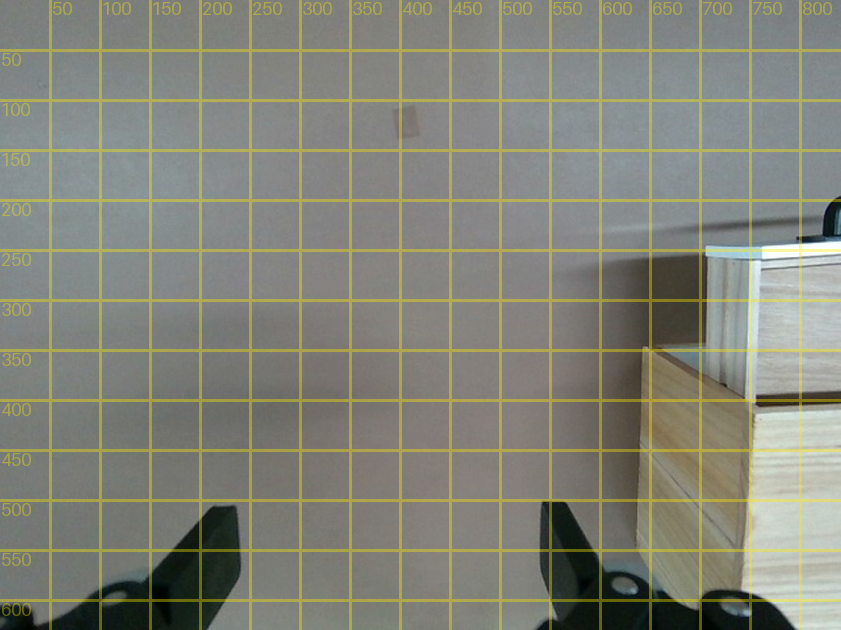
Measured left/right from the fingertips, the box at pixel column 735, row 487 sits 24.7cm right.
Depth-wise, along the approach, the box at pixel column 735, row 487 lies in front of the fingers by 21.5cm.
